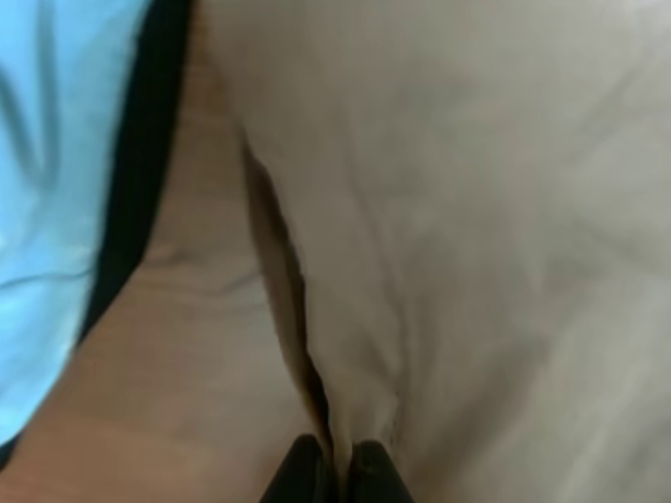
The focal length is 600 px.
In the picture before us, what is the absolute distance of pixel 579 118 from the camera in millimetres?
226

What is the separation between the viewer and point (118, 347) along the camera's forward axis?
30.9 centimetres

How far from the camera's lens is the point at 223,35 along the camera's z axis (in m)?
0.24

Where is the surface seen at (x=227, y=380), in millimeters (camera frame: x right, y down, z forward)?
(-56, 67, 311)

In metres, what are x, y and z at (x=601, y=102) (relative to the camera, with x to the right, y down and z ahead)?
(0.101, -0.057, 0.226)

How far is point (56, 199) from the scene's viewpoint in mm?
263

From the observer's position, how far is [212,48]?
0.24m

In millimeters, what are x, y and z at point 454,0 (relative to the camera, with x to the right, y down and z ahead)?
(44, -92, 220)

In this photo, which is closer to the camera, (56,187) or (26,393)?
(56,187)

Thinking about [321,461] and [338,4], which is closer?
[321,461]

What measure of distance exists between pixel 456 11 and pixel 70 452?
1.016 ft

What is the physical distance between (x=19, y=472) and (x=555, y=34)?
369 millimetres

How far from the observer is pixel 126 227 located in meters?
0.27

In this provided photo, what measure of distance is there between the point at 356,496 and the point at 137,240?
0.749 feet

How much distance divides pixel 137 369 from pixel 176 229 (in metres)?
0.09

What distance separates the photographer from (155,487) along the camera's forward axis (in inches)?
13.72

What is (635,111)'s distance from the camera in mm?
226

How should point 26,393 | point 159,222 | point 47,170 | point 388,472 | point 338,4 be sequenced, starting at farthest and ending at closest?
1. point 26,393
2. point 159,222
3. point 47,170
4. point 338,4
5. point 388,472

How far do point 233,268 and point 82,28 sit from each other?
0.12m

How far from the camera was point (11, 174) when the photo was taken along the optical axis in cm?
25.5

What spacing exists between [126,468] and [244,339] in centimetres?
12.0

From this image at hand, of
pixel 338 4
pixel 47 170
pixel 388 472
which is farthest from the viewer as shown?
pixel 47 170

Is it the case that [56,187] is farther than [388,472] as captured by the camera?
Yes
